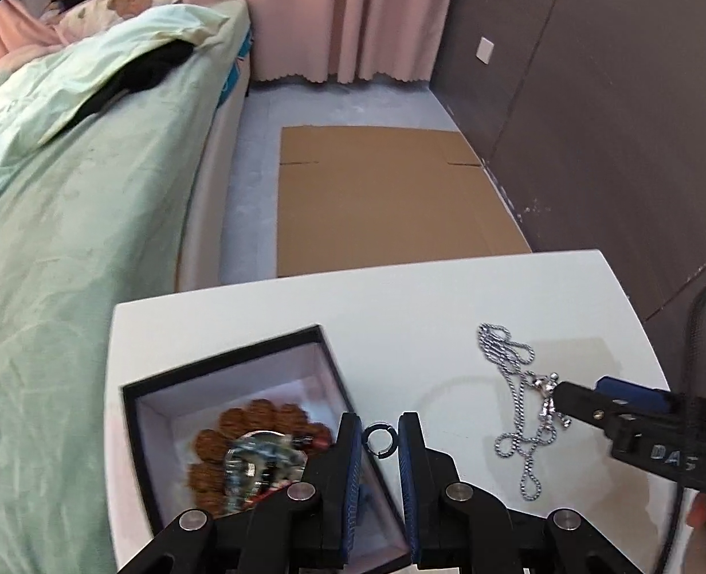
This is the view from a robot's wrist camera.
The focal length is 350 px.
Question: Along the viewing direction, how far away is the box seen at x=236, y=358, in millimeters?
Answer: approx. 157 mm

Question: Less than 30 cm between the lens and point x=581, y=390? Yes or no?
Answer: yes

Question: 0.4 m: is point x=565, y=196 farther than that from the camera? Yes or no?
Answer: yes

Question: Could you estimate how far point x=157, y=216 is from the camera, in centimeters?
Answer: approx. 34.0 cm

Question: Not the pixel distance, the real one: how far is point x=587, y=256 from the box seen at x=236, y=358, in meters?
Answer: approx. 0.317 m

